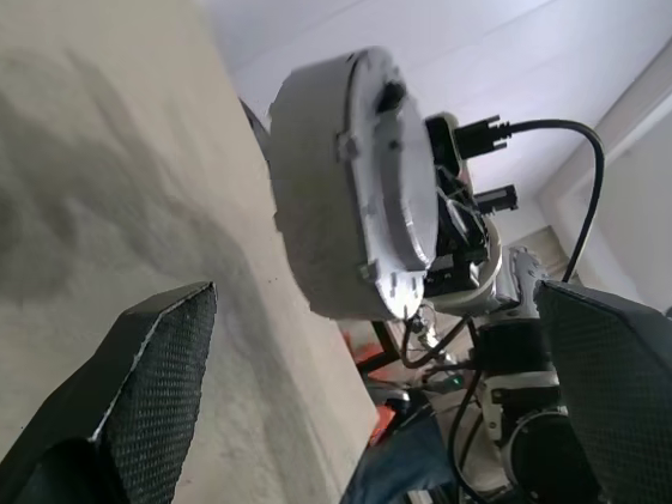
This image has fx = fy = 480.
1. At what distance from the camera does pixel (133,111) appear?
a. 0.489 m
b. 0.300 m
b.
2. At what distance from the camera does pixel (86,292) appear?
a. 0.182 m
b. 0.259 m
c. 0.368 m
a.
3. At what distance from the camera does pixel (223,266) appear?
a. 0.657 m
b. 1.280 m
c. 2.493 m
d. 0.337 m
d.
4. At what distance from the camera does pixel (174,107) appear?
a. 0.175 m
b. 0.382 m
b.
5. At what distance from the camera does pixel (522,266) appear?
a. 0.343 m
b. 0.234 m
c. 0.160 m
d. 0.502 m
a.
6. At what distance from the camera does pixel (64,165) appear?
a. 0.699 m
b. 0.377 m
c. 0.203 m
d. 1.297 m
c.
